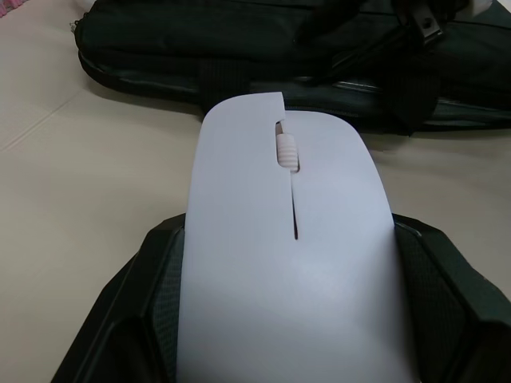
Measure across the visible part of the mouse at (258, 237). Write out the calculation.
Actual span ≈ 5.2 cm
Edges: (185, 237), (394, 237)
Apparent span = 394 − 185 = 209 px
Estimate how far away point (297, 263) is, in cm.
7.3
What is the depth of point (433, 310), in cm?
6.3
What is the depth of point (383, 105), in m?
0.217
